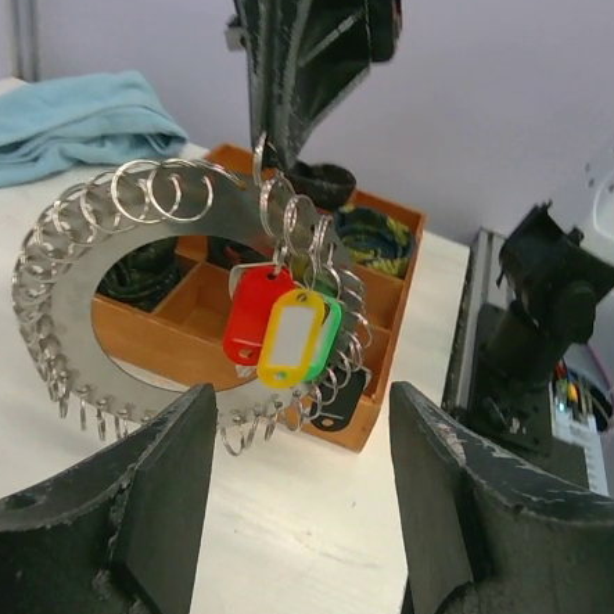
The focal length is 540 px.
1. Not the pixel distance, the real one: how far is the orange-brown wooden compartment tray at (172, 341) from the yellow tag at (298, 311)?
Approx. 19.9 centimetres
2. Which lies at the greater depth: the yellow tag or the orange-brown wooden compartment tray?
The orange-brown wooden compartment tray
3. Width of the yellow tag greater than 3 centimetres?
No
